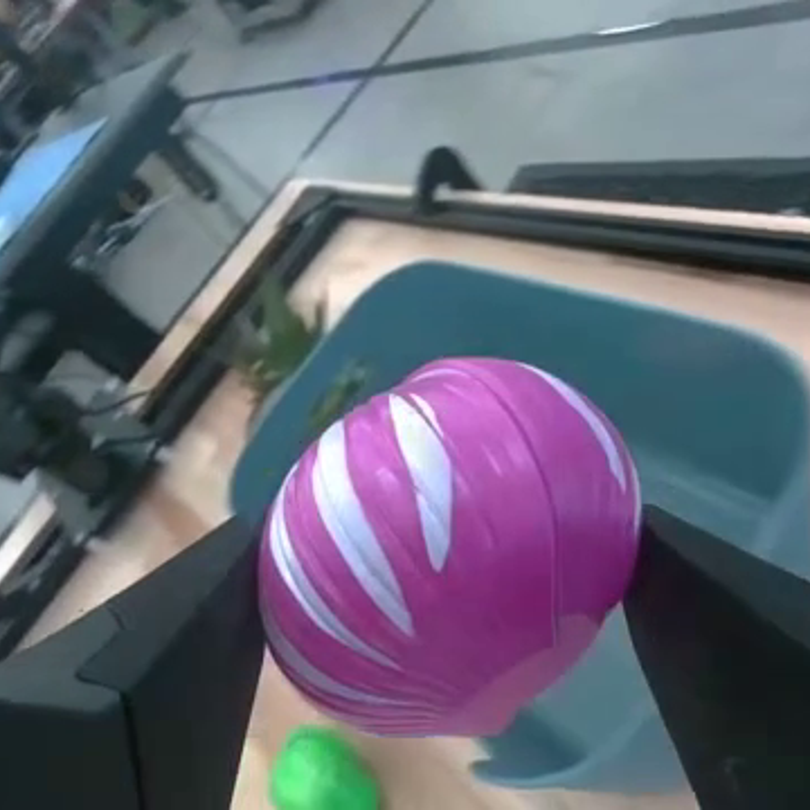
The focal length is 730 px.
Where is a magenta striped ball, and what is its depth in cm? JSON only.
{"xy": [453, 518], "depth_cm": 7.9}
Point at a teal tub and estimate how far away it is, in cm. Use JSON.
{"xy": [698, 385], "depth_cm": 32.3}
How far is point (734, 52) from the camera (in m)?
1.85
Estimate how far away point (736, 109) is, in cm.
173.1
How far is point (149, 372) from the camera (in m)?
0.85
